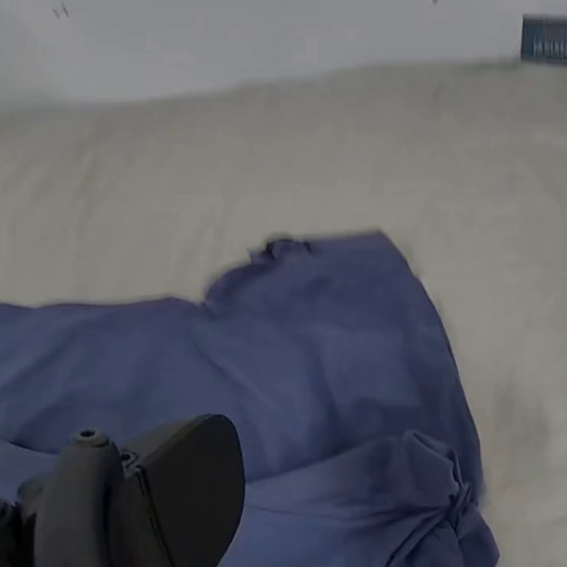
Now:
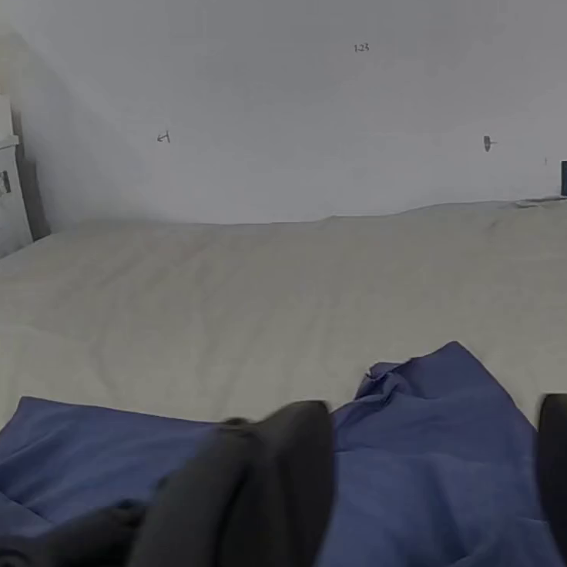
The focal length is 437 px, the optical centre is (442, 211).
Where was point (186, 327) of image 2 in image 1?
[63, 257]
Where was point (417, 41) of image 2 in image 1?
out of view
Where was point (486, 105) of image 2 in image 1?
out of view
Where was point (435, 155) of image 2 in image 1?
[371, 5]
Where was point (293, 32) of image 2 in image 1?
out of view
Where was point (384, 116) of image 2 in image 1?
out of view
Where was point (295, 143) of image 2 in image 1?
out of view
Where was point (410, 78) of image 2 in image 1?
out of view
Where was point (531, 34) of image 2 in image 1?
out of view
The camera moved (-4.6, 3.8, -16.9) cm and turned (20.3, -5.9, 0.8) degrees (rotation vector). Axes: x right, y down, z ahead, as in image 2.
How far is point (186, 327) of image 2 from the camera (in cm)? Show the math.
In image 1: (63, 257)
Lens distortion: too large to triangulate
Depth by eye ≈ 59.6 cm
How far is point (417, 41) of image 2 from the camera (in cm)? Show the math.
In image 1: out of view, so can't triangulate
Depth by eye ≈ 115.1 cm
